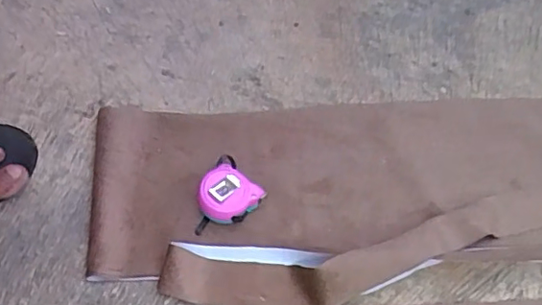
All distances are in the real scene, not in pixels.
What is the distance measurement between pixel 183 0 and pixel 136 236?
35.8 centimetres

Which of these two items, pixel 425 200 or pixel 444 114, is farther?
pixel 444 114

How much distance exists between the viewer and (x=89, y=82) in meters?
0.710

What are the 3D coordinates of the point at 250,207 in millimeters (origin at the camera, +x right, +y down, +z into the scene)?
(-22, 59, 612)

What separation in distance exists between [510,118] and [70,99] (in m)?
0.524

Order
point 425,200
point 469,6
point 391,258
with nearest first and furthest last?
point 391,258, point 425,200, point 469,6

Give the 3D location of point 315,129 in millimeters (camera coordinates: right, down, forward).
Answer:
(50, -26, 690)

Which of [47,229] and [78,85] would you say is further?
[78,85]

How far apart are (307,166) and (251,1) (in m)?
0.272

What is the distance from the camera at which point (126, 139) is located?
0.656 metres

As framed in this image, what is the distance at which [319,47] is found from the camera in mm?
777

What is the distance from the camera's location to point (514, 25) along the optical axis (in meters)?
0.807

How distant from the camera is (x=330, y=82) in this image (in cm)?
73.7

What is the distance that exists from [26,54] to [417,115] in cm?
48.8

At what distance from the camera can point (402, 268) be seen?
55.9cm

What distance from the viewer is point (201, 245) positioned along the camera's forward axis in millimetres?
593

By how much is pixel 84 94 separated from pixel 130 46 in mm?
95

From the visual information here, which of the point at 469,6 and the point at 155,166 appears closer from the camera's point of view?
the point at 155,166

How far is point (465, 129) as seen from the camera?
70.3 cm

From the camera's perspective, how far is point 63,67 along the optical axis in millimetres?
720

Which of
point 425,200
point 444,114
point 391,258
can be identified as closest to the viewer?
point 391,258

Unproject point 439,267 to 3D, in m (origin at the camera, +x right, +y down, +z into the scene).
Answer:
(0.171, 0.118, 0.602)

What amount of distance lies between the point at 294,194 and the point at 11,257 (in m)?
0.309
